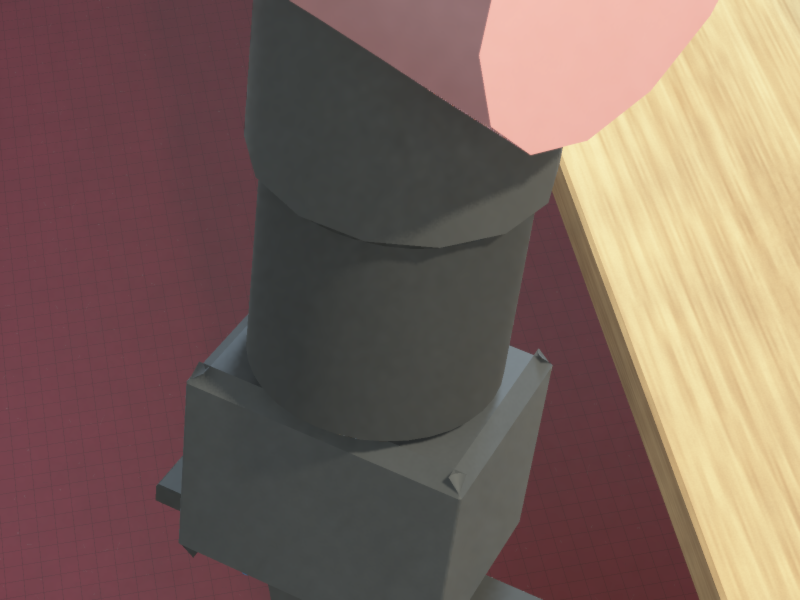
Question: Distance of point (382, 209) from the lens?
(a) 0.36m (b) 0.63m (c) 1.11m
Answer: a

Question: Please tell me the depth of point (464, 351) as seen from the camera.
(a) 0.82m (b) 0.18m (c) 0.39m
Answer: c

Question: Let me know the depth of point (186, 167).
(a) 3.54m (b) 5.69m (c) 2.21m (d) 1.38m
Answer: c

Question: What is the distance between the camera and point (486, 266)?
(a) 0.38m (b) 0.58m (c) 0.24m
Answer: a

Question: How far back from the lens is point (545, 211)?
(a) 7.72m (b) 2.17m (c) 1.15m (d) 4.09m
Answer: b

